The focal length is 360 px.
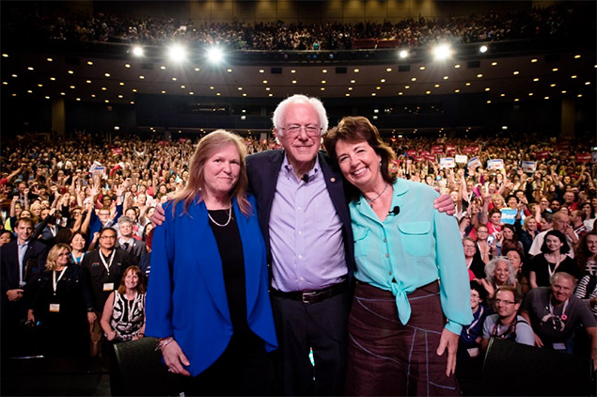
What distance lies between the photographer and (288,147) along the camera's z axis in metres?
1.84

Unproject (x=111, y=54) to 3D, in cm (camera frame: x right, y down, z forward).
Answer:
(-788, -608, 1498)

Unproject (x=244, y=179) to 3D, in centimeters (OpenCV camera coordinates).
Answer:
(-27, -10, 176)

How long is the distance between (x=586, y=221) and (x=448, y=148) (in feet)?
29.8

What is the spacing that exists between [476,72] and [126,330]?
18275 millimetres

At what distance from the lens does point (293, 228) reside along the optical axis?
1.75 metres

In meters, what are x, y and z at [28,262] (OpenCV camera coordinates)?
(-3.15, 0.74, 4.16)

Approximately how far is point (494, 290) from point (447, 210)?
8.27 feet

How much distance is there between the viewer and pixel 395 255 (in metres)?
1.62

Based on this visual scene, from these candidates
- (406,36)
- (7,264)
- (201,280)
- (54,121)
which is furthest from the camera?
(54,121)

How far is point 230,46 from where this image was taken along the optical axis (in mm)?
16109

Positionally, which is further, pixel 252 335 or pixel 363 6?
pixel 363 6

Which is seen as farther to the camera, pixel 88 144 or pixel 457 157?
pixel 88 144

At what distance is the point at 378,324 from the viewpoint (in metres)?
1.63

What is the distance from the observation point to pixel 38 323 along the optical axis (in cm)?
378

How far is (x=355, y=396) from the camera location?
1660 millimetres

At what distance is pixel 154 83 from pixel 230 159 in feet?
63.9

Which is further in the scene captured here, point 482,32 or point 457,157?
point 482,32

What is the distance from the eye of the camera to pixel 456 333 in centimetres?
161

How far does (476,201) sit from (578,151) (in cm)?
868

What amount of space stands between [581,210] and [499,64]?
12392mm

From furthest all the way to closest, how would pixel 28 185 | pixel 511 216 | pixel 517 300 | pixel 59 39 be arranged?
1. pixel 59 39
2. pixel 28 185
3. pixel 511 216
4. pixel 517 300

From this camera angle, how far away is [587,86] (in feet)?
60.8
